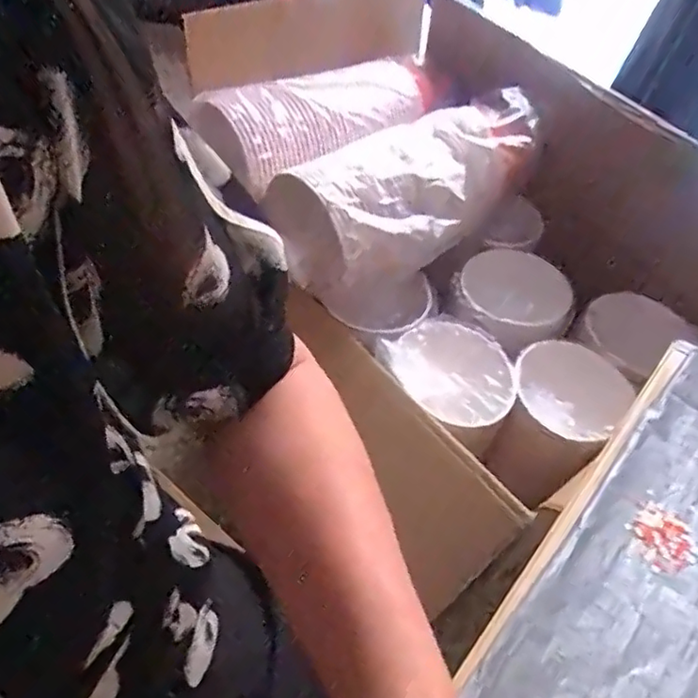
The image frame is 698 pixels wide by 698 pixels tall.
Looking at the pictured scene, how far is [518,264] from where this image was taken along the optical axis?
3.025ft

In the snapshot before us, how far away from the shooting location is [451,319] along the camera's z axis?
83.8 centimetres

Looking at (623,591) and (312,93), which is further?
(312,93)

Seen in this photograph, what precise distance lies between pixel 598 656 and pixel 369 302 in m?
0.514

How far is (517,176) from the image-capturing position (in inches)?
38.83

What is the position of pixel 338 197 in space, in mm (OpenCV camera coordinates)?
(-12, -175, 708)

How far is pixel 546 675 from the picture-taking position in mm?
390

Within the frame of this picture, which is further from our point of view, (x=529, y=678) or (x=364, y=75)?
(x=364, y=75)

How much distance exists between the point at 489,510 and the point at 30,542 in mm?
542

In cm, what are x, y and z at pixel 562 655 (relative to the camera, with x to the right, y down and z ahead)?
(13.9, 19.9, 39.9)

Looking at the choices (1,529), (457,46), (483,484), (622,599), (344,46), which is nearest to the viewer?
(1,529)

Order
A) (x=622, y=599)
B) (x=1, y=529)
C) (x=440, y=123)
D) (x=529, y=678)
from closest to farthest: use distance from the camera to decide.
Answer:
(x=1, y=529), (x=529, y=678), (x=622, y=599), (x=440, y=123)

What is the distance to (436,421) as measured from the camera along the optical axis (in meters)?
0.732

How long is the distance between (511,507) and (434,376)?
184mm

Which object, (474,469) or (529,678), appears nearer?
(529,678)

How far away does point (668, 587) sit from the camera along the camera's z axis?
1.452ft

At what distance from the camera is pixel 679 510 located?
482 millimetres

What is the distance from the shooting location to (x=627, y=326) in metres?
0.954

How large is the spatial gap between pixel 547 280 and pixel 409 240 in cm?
27.1

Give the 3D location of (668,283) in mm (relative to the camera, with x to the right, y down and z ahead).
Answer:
(561, -115, 1078)

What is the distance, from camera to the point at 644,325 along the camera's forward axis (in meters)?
0.934

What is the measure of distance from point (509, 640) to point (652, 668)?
0.325ft

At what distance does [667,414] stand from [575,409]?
0.865 ft
